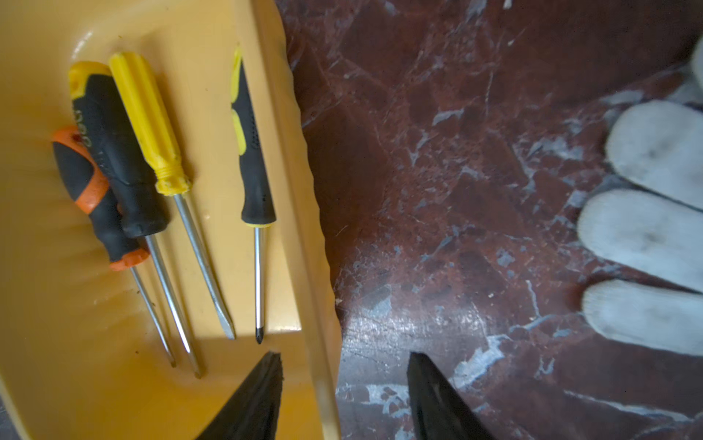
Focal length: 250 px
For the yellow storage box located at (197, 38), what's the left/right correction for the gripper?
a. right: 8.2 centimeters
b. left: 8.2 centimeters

b. left: 8.2 centimeters

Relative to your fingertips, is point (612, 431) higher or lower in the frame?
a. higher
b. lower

b. lower

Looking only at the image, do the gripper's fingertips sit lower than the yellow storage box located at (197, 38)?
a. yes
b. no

a. yes

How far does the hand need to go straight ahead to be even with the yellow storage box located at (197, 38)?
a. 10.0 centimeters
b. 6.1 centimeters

a. 10.0 centimeters

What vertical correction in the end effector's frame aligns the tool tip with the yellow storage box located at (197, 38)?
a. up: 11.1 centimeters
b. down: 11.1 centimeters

a. up: 11.1 centimeters

